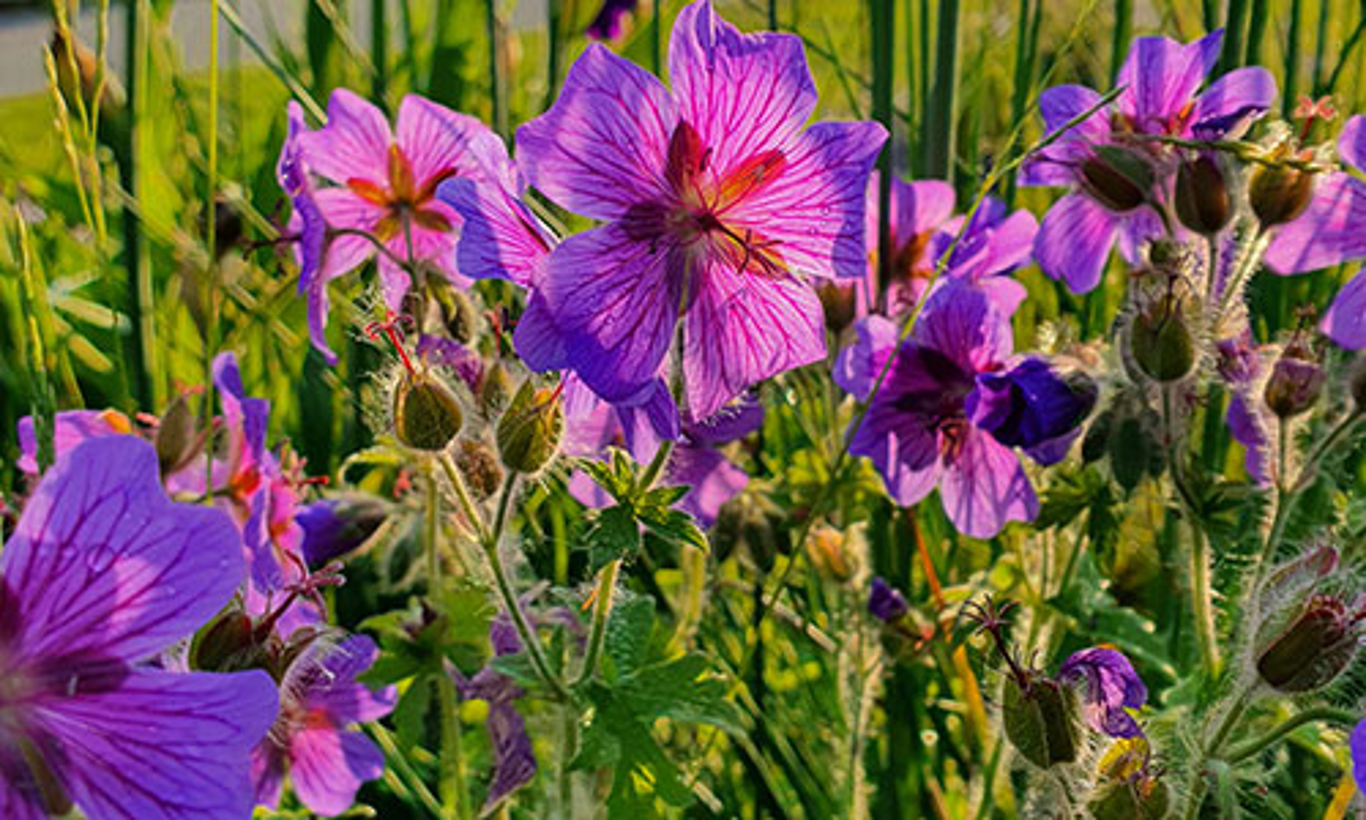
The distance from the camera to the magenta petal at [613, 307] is 10.4 inches.
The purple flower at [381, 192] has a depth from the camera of 13.6 inches.
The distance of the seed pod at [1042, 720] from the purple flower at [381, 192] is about 5.2 inches.
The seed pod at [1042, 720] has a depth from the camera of 10.4 inches.
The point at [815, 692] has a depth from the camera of 14.7 inches.
